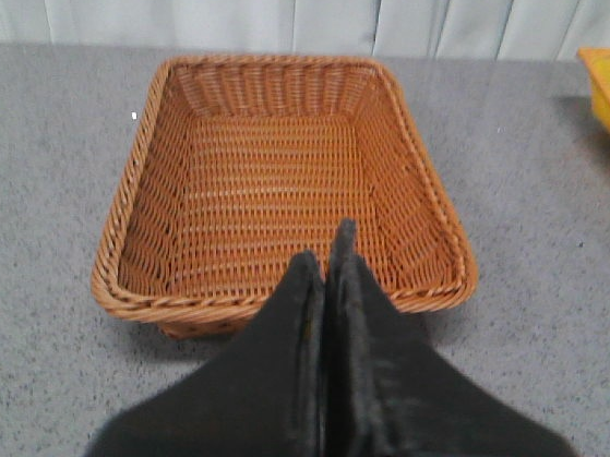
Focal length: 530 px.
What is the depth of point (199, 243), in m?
0.429
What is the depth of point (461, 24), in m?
0.761
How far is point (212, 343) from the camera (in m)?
0.368
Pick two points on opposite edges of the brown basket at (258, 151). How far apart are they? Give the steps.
True size ≈ 24.6 cm
Edges: (112, 204), (433, 169)
Apparent size = √((433 − 112)² + (204 − 169)²) = 323 px
